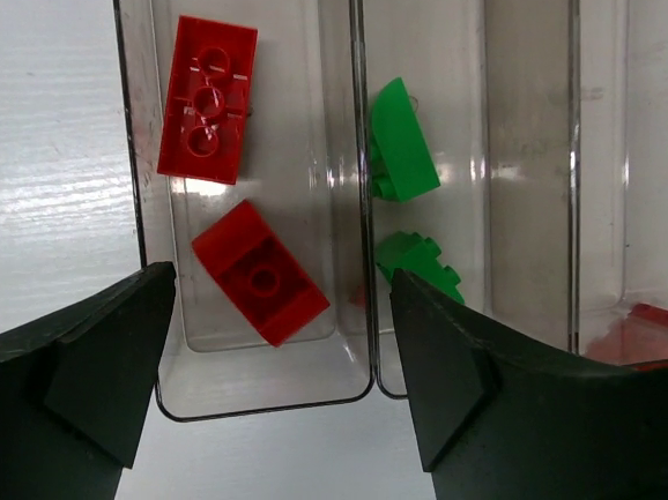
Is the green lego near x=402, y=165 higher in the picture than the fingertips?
yes

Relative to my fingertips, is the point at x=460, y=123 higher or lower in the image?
higher

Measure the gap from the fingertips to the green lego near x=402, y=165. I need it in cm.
approx. 7.2 cm

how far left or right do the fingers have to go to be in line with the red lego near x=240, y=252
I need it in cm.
left: 1.8 cm

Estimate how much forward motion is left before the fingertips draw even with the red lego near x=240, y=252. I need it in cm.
approx. 3.0 cm

